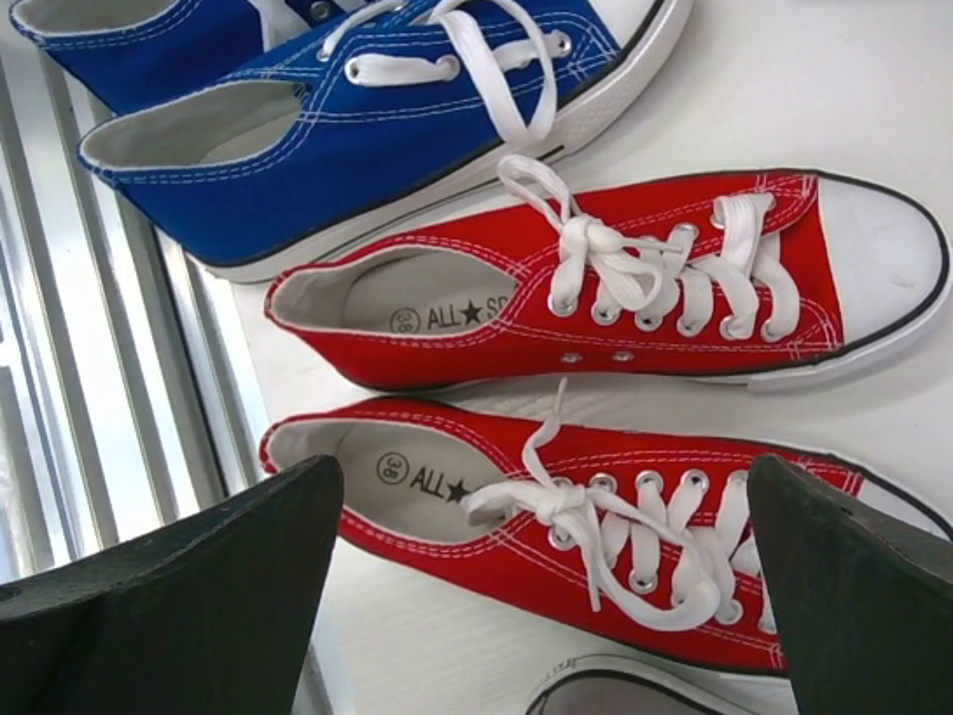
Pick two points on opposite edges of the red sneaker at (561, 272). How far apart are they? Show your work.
Physical size ≈ 23.8 cm
Endpoints: (281, 276), (951, 267)
Size in pixels = √((951 - 281)² + (276 - 267)²) = 670 px
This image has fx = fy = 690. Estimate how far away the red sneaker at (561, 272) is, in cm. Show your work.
Depth = focal length · physical size / size in pixels = 690 · 23.8 / 670 = 24.5 cm
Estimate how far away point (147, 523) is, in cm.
30.4
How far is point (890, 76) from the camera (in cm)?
30.3
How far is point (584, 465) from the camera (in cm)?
23.8
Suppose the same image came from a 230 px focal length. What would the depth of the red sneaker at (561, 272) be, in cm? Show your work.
Depth = focal length · physical size / size in pixels = 230 · 23.8 / 670 = 8.2 cm
